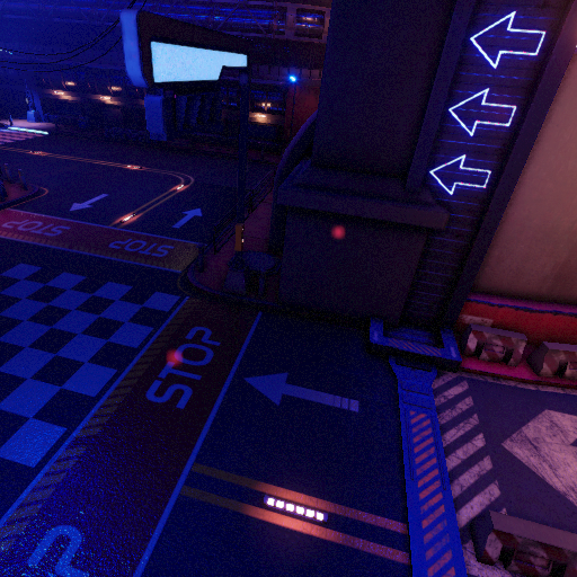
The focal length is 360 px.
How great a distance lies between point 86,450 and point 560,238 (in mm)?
13060

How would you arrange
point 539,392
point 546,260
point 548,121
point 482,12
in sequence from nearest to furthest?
1. point 482,12
2. point 548,121
3. point 539,392
4. point 546,260

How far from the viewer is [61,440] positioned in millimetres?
7271

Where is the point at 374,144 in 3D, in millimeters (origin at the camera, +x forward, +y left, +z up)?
(9484, -2208, 3727)

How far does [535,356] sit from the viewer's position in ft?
34.9

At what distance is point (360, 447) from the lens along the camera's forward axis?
8020 mm

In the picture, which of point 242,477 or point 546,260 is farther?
point 546,260

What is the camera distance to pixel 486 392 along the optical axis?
9936mm

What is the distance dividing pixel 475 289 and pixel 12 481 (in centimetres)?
1261

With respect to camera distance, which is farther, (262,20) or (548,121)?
(262,20)

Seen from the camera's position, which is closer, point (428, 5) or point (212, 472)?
point (212, 472)

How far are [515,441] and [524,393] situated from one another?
1877 millimetres

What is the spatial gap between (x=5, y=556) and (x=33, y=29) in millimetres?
43646

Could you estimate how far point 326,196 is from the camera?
968cm

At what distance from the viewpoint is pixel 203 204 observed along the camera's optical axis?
786 inches

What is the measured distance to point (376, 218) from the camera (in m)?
9.70

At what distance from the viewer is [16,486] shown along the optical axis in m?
6.41

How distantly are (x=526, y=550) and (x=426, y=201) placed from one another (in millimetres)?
7408

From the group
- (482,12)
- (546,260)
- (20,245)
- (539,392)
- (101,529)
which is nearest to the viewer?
(101,529)

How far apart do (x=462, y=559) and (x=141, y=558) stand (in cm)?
538

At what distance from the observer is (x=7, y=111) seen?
36173 millimetres

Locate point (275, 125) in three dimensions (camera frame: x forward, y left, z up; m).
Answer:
(32.08, 1.24, 14.52)

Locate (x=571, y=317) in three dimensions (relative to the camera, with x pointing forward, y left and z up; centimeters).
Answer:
(1117, -833, -85)
